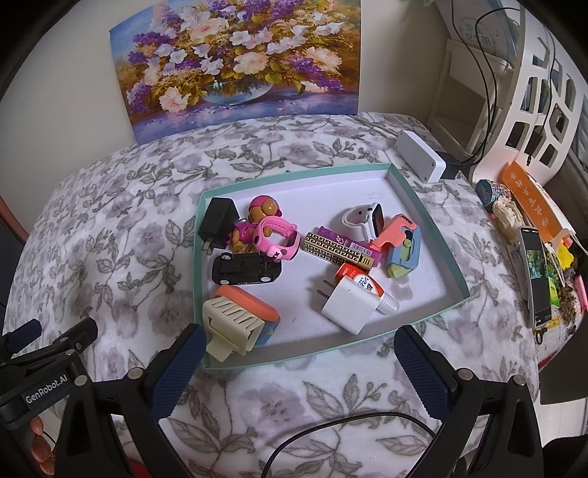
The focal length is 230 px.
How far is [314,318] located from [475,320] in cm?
20.6

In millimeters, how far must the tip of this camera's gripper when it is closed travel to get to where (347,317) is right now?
82

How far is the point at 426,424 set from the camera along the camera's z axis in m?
0.156

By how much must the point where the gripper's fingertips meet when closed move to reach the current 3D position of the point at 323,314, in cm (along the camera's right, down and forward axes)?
(2.5, 2.0, 9.5)

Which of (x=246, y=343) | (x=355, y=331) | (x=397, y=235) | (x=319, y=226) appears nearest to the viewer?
(x=246, y=343)

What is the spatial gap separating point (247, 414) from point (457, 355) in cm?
23.4

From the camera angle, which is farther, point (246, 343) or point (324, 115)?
point (324, 115)

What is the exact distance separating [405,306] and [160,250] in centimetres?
32.0

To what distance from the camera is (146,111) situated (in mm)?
382

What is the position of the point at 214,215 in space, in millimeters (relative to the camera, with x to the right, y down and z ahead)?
(-97, -50, 246)

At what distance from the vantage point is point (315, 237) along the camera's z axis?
0.814 feet

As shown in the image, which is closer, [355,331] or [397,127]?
[355,331]

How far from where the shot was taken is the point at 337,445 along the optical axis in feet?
0.513

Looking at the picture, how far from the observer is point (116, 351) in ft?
0.651

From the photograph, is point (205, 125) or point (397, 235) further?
point (205, 125)

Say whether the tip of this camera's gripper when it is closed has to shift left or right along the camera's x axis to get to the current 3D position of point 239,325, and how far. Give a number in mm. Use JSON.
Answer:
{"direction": "left", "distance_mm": 48}

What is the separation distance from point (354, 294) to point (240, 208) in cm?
19.4

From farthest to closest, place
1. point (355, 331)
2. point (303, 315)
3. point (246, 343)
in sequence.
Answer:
1. point (303, 315)
2. point (355, 331)
3. point (246, 343)

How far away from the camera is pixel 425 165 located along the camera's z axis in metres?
0.312

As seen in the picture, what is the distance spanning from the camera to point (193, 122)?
43.5 cm

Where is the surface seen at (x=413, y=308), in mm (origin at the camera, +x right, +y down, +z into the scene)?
(128, 55, 223)

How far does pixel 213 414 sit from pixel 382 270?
0.241 m

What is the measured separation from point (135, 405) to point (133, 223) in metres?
0.355

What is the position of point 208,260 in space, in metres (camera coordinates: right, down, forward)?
(-0.106, 0.003, 0.254)

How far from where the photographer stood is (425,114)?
1.608 ft

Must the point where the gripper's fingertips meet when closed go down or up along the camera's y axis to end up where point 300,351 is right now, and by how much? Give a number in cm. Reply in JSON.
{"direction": "down", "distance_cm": 5.3}

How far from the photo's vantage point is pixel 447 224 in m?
0.284
